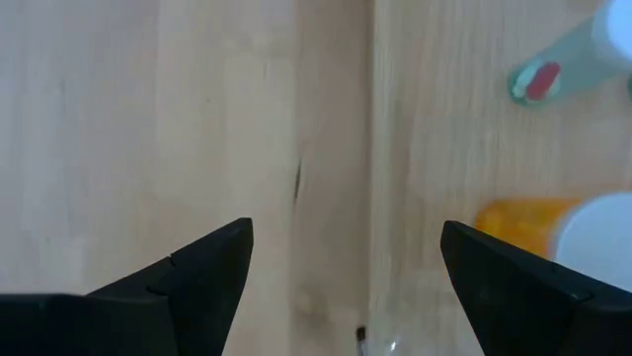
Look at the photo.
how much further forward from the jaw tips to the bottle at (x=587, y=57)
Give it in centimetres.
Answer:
That'd be 2.2 cm.
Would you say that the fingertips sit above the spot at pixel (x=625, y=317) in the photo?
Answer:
Yes.
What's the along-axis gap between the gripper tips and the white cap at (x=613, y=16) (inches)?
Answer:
Approximately 0.5 in.
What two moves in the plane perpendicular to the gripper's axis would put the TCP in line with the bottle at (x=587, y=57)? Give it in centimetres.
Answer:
In the gripper's own frame, pointing the fingers straight at the bottle at (x=587, y=57) calls for a shift of 8.3 cm right and 5.8 cm up.
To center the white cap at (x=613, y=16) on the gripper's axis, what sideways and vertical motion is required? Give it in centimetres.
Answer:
The gripper should go 8.1 cm right and 7.0 cm up.
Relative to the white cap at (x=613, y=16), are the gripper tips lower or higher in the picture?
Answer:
In the picture, the gripper tips appear lower than the white cap at (x=613, y=16).
